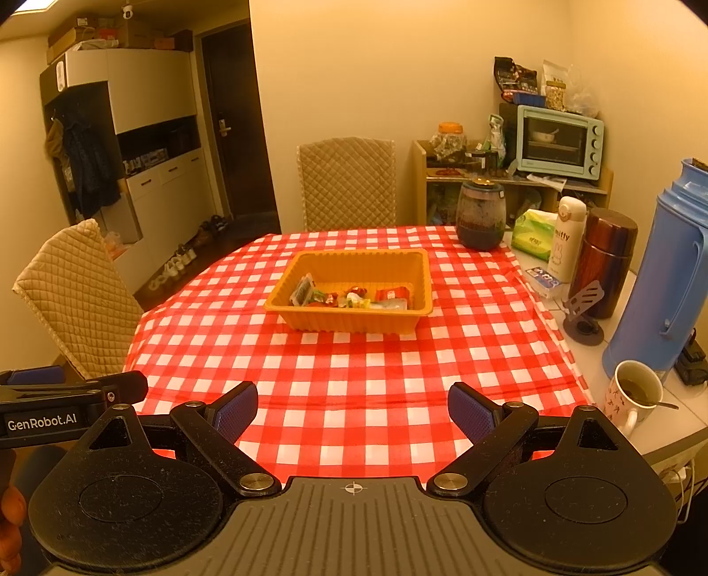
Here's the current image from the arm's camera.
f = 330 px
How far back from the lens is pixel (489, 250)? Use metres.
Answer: 0.77 m
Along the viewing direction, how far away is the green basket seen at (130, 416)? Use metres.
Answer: I can't spot any green basket.
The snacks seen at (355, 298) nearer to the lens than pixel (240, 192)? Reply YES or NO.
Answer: YES
